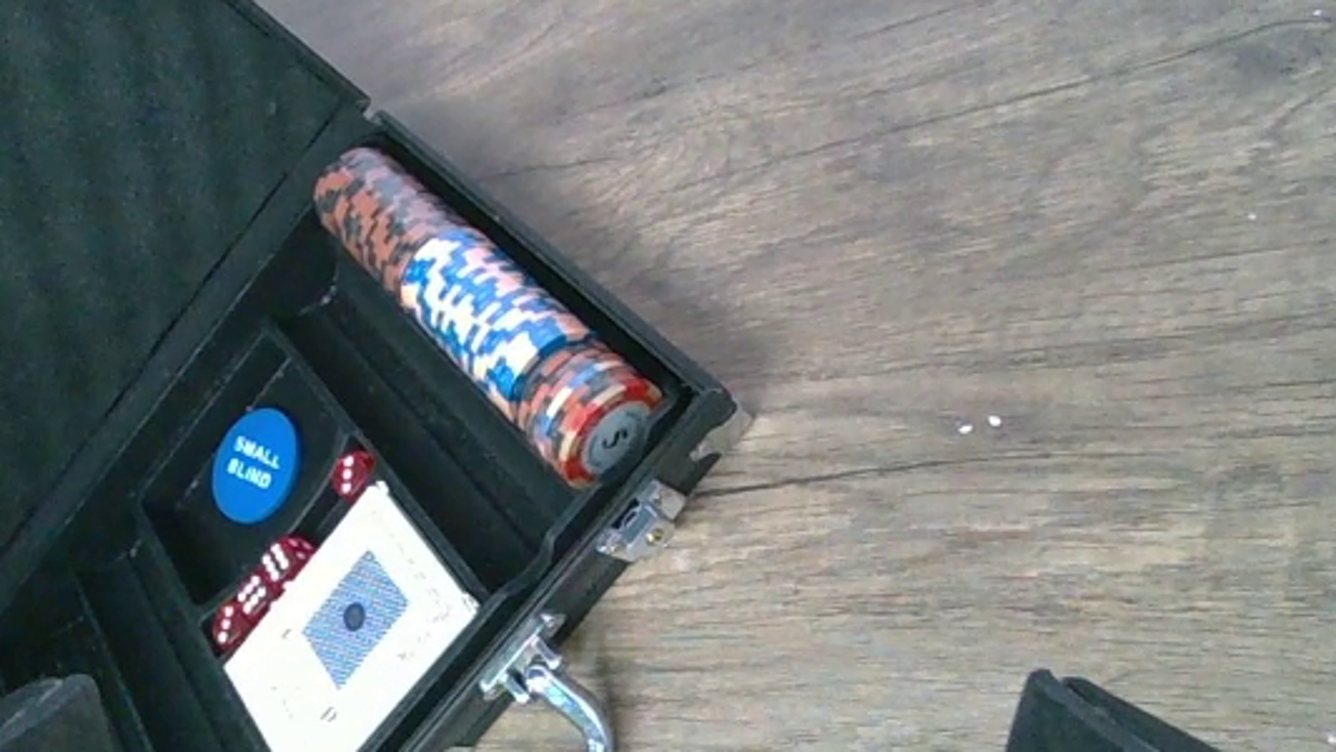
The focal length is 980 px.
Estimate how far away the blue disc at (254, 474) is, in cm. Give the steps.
Real size ≈ 4.7 cm
Opposite edges: (254, 412), (254, 522)
Size in pixels = 522 − 412 = 110 px
Distance = focal length × real size / size in pixels = 980 × 4.7 / 110 = 41.9 cm
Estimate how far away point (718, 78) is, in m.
0.355
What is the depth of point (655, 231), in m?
0.349
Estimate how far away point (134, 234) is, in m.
0.390
